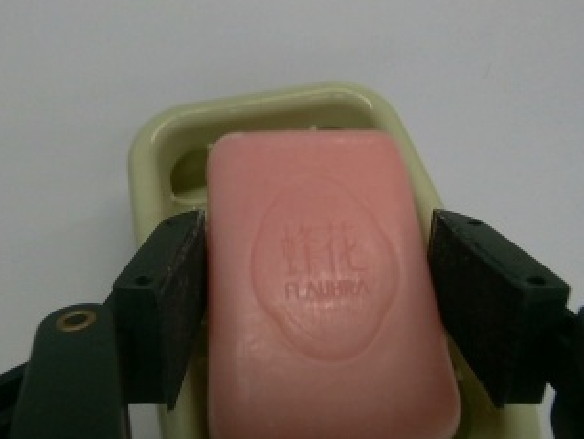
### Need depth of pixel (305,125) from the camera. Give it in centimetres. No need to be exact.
It's 14 cm away.

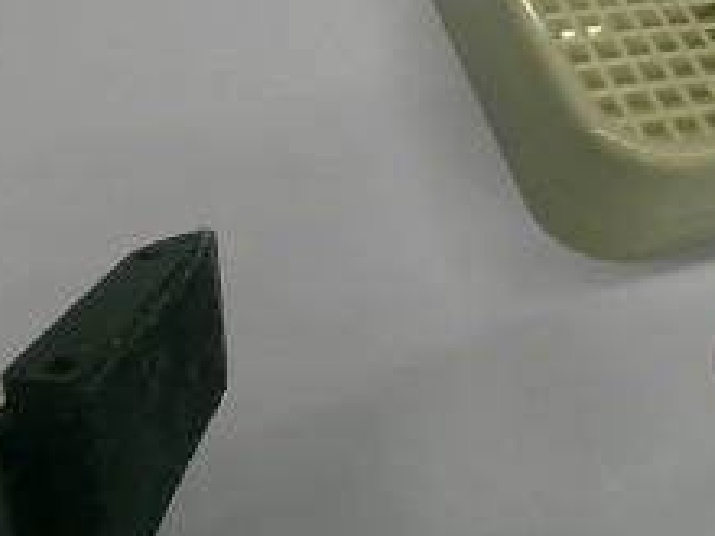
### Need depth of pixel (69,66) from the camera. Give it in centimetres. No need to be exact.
It's 19 cm away.

